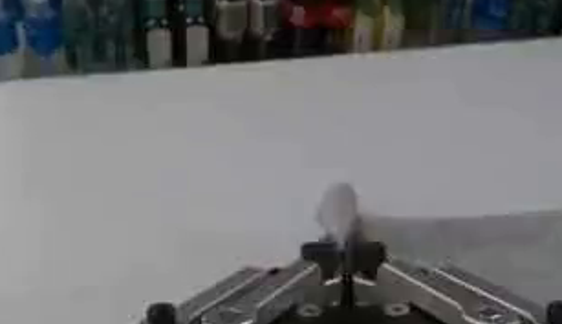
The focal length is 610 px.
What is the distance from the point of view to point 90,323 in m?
0.25

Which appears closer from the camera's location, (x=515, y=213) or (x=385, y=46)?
(x=515, y=213)

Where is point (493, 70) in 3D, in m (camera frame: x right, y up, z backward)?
(0.162, 0.070, -0.451)

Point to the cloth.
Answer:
[337, 204]

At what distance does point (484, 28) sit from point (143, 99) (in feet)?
3.85

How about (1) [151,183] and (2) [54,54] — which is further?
(2) [54,54]

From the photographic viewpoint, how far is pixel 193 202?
31.5cm

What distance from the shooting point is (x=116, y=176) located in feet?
1.08

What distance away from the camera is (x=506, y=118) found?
39.5 centimetres

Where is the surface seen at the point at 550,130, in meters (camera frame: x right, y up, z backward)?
(0.175, 0.020, -0.385)

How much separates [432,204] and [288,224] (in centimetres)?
7.9

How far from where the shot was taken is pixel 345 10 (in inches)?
49.04

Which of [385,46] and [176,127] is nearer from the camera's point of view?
[176,127]

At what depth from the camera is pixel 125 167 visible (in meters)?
0.34

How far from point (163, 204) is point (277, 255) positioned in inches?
2.65

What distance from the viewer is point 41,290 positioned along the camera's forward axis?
0.872 ft

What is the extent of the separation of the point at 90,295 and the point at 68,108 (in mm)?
156

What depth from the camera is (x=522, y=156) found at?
36.1cm
